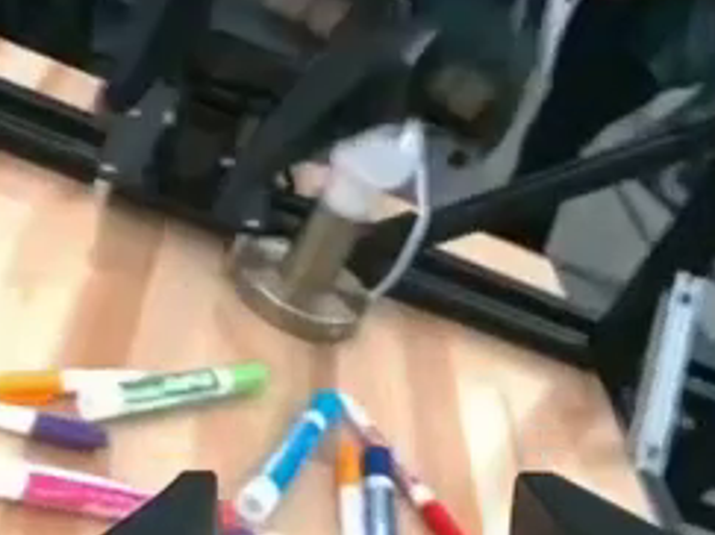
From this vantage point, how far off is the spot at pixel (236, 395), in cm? 54.9 cm
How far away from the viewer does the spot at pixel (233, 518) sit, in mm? 459 mm
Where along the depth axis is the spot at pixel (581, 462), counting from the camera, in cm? 65.6 cm
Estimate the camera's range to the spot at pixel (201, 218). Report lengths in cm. 69.0 cm
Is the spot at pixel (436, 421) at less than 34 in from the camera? Yes
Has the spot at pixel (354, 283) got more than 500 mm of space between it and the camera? Yes
